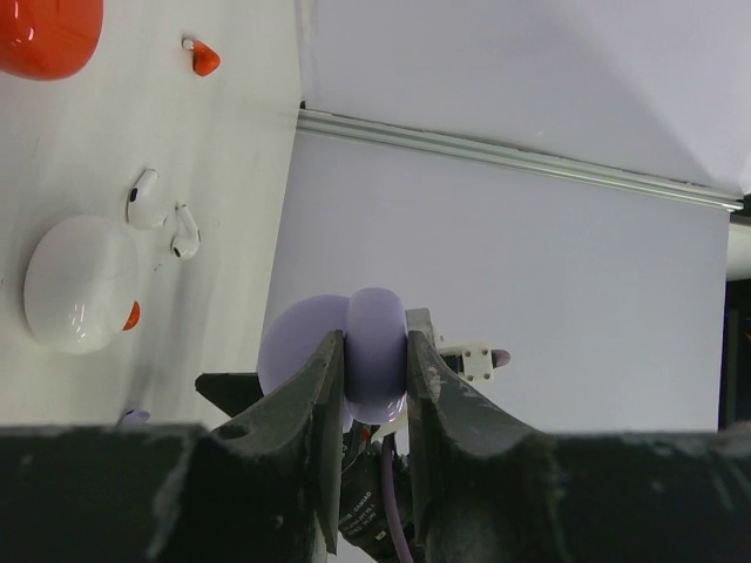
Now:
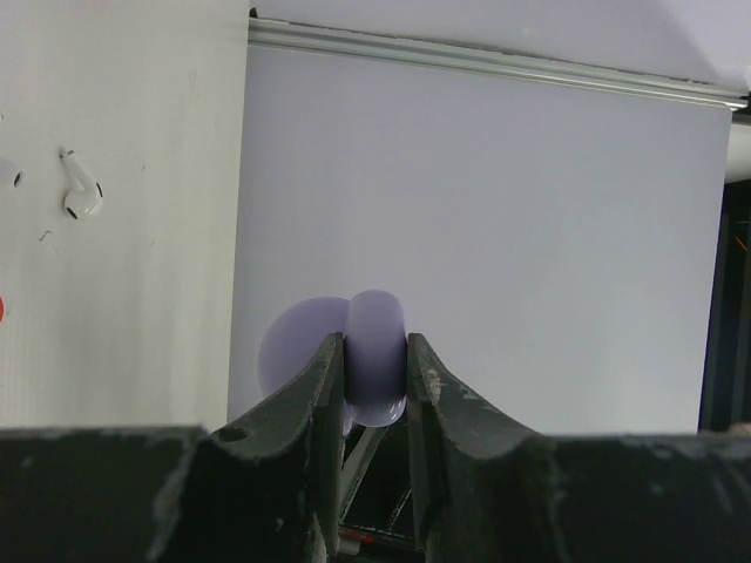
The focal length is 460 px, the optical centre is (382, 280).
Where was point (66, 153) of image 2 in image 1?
[180, 205]
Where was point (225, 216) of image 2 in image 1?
[263, 276]
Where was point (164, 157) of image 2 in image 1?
[231, 218]
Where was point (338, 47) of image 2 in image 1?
[373, 137]
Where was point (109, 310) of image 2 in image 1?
[181, 339]
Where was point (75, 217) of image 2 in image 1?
[178, 255]
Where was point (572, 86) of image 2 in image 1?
[581, 181]
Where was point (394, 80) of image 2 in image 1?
[421, 167]
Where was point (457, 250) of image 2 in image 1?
[471, 323]
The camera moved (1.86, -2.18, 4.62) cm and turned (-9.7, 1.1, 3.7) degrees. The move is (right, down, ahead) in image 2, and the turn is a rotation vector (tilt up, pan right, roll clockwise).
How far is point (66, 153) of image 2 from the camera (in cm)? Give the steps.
Same point in image 1: (180, 205)
Lens distortion: small
Corrected for the turn = (180, 205) rotated by (9.7, -1.1, -3.7) degrees = (154, 135)
Disparity in x = 154 - 66 = 88 px
Pixels from centre = 154 - 382 = -228 px
Depth = (focal length × move right - pixels from centre × move ahead) / disparity = (460 × 1.86 - (-228) × 4.62) / 88 = (855.6 - (-1053.36)) / 88 = 1908.96 / 88 = 21.7 cm
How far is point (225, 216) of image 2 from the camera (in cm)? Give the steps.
Same point in image 1: (263, 276)
Lens distortion: small
Corrected for the turn = (263, 276) rotated by (9.7, -1.1, -3.7) degrees = (249, 205)
Disparity in x = 249 - 225 = 24 px
Pixels from centre = 249 - 382 = -133 px
Depth = (focal length × move right - pixels from centre × move ahead) / disparity = (460 × 1.86 - (-133) × 4.62) / 24 = (855.6 - (-614.46)) / 24 = 1470.06 / 24 = 61.3 cm
